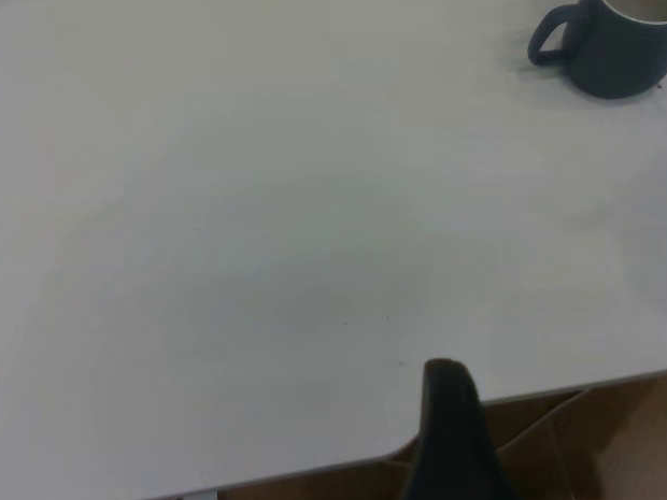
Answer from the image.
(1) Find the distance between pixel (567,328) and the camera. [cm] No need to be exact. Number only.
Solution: 49
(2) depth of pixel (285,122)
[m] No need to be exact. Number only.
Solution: 0.57
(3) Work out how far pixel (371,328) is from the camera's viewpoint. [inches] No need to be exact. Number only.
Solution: 19
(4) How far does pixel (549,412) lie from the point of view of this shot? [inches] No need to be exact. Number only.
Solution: 53
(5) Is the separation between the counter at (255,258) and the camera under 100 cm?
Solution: yes
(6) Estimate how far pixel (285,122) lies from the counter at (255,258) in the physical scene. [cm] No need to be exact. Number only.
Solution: 13
